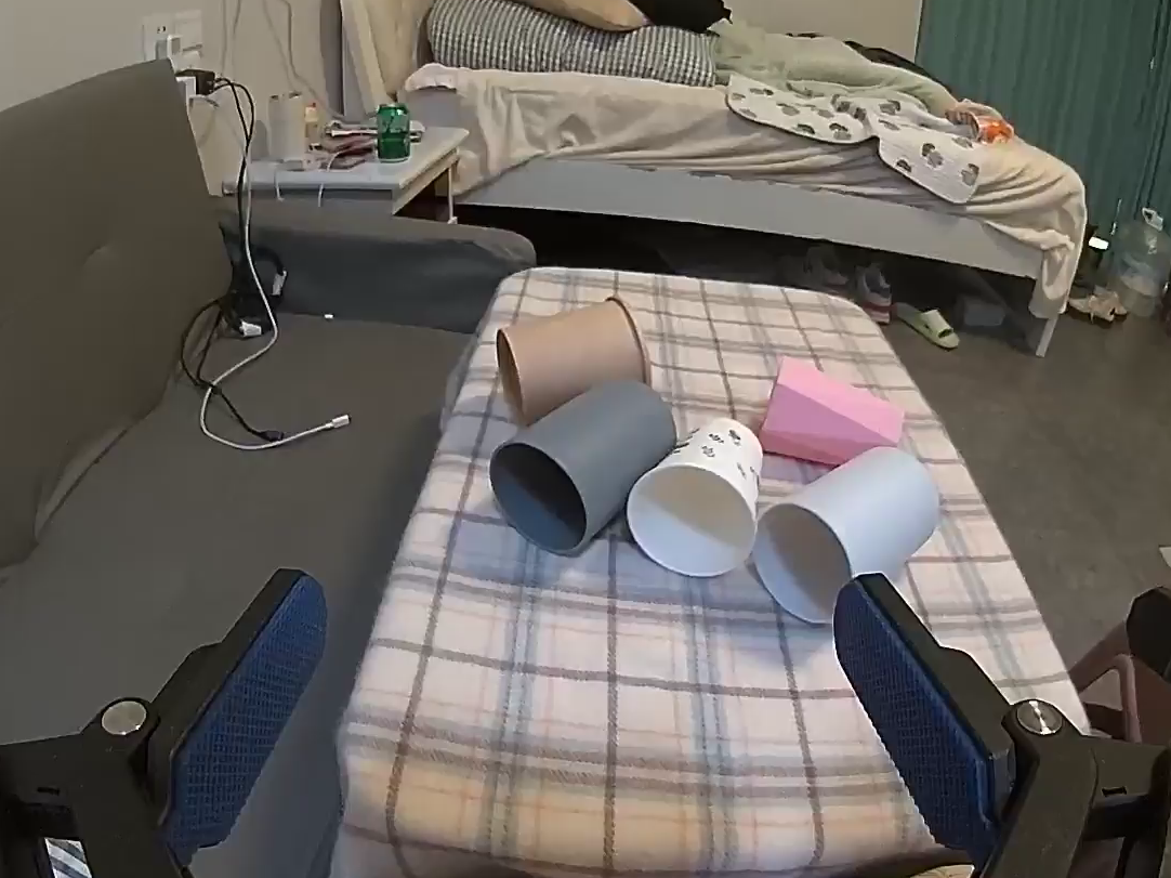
If the grey cup near (x=581, y=466) were exchanged with the pale blue cup near (x=846, y=531), would the grey cup near (x=581, y=466) have to travel leftward in the camera's view?
(A) yes (B) no
B
If the beige cup near (x=568, y=354) and the pale blue cup near (x=846, y=531) swapped places, which way would the pale blue cup near (x=846, y=531) have to move across the image, left or right?
(A) right (B) left
B
